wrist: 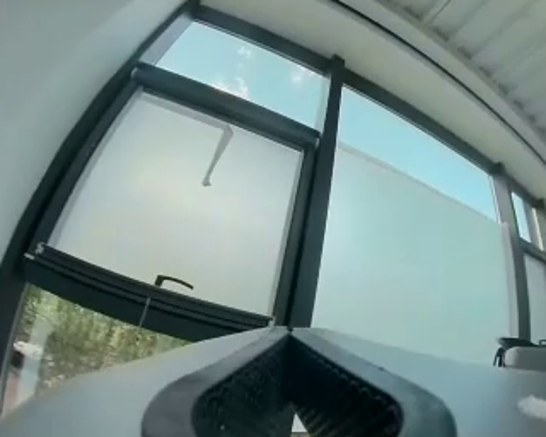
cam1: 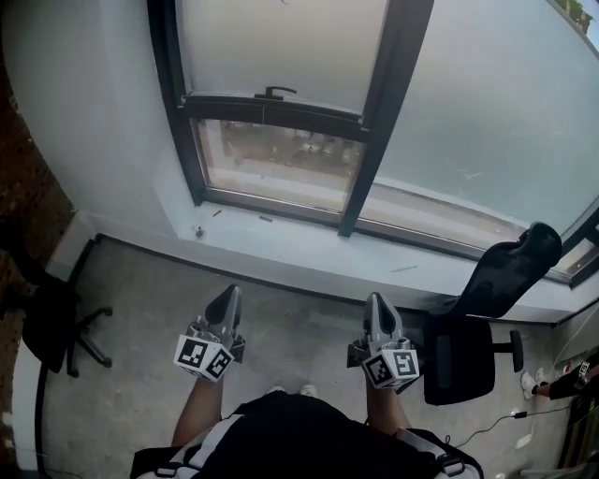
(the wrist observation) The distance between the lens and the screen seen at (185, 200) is 88.9 centimeters.
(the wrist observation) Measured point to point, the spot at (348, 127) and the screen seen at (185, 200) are 93.7 centimeters apart.
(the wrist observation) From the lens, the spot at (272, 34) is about 128.3 centimeters away.
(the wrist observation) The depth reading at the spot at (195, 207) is 89.3 centimeters.
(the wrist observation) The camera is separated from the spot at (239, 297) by 84.6 centimeters.
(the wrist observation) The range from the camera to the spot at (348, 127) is 130.1 centimeters.
